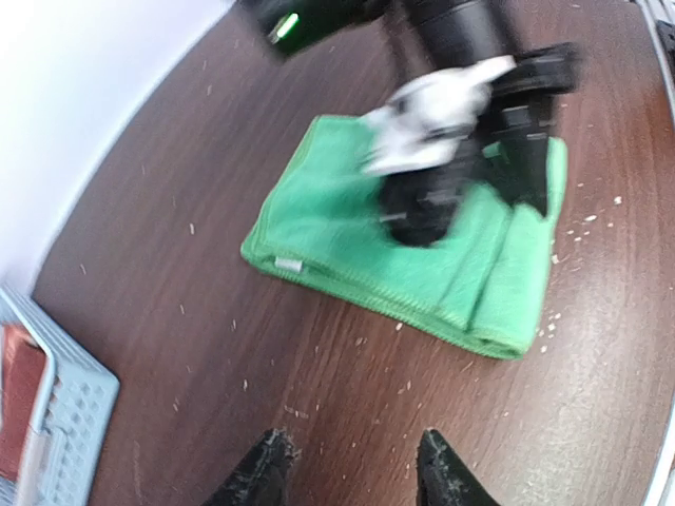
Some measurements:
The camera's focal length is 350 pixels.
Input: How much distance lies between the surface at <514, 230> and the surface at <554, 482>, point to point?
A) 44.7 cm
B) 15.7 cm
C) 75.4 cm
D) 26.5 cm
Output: B)
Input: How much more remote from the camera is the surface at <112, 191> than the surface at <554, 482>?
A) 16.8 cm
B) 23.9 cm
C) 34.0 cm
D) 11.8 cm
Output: B)
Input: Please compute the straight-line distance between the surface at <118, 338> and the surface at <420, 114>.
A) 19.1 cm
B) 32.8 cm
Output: B)
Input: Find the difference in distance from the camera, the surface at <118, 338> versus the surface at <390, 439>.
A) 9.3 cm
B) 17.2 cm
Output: A)
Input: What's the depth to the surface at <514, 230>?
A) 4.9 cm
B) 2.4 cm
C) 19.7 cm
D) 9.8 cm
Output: C)
